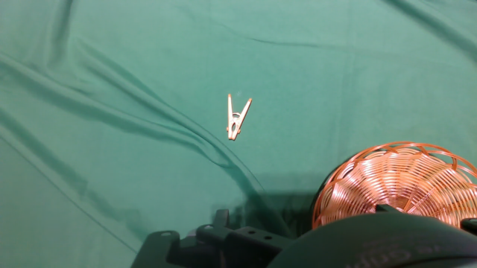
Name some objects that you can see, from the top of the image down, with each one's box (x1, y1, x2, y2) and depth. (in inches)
1. wooden clothespin: [227, 94, 252, 141], 16.6 in
2. brown wicker basket: [312, 141, 477, 229], 16.1 in

